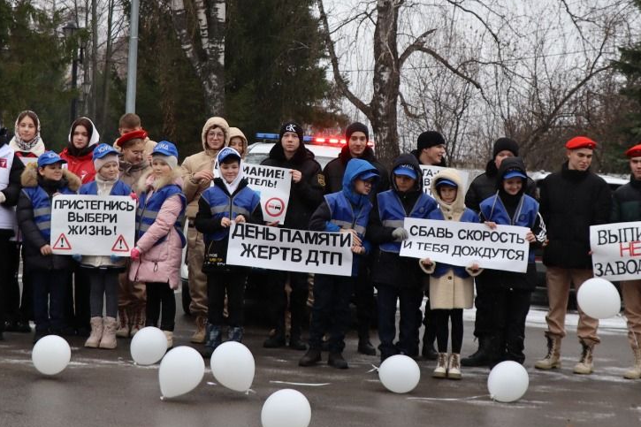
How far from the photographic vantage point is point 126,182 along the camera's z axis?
12584 millimetres

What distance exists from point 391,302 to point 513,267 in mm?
1140

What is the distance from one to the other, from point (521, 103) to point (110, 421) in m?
22.5

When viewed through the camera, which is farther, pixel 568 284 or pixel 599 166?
pixel 599 166

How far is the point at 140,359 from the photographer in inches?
416

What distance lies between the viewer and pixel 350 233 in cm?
1168

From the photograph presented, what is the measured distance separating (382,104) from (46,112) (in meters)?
27.2

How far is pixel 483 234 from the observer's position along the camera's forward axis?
1147 cm

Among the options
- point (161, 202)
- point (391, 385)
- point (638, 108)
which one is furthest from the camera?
point (638, 108)

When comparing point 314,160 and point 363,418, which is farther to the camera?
point 314,160

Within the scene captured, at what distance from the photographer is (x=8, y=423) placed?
8.34 m

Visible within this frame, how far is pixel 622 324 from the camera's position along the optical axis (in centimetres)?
1722

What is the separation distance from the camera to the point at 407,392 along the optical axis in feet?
33.9

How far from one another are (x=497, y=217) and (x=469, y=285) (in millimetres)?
720

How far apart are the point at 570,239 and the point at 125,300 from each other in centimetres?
434

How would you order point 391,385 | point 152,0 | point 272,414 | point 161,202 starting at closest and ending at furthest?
point 272,414, point 391,385, point 161,202, point 152,0

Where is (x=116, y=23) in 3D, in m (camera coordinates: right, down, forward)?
(-8.29, -7.73, 52.60)

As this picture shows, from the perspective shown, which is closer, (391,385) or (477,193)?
(391,385)

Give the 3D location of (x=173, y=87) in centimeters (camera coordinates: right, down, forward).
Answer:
(-375, -324, 3310)

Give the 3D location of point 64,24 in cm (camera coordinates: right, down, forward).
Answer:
(-842, -622, 4260)

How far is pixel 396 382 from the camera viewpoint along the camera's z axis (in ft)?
33.5

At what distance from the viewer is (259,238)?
11.8 metres

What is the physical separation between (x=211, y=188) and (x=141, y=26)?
91.1 feet
